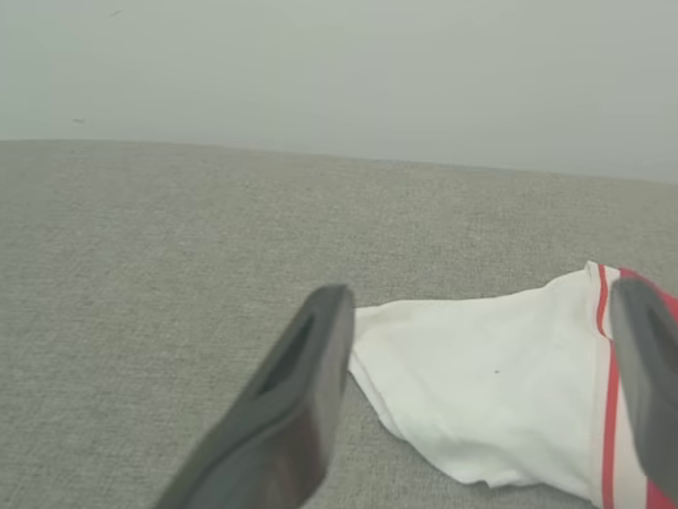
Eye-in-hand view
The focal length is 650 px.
Operator: What distance is pixel (x=613, y=419) from the camera at?
A. 2.7 inches
B. 4.6 inches
C. 8.0 inches
Robot: C
Operator: In three-dimensional space, how far apart are pixel (x=561, y=373) and pixel (x=650, y=447)?
A. 10.9 inches
B. 3.4 inches
C. 6.1 inches
D. 1.9 inches
Robot: C
Operator: From the camera, how far is pixel (x=516, y=102)?
A. 23.8 inches
B. 38.0 inches
C. 60.5 inches
Robot: A
Operator: Give an estimate of the distance between pixel (x=571, y=323) and pixel (x=613, y=419).
A. 2.3 inches
B. 0.5 inches
C. 1.1 inches
Robot: A
Operator: Estimate depth: pixel (x=410, y=407).
A. 22.1 inches
B. 9.5 inches
C. 14.5 inches
D. 33.5 inches
Robot: B
Operator: Determine the distance from pixel (x=410, y=407) to pixel (x=516, y=102).
A. 17.3 inches
B. 25.2 inches
C. 12.0 inches
D. 36.5 inches
Robot: A
